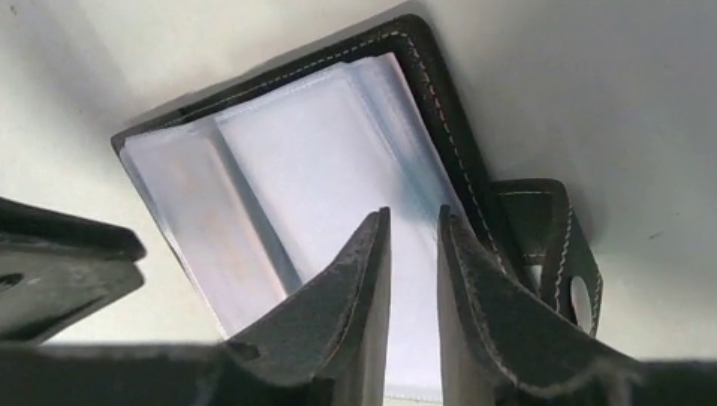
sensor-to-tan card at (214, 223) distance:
21.7 centimeters
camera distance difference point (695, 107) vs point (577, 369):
3.7 centimeters
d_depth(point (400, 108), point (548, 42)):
2.5 centimeters
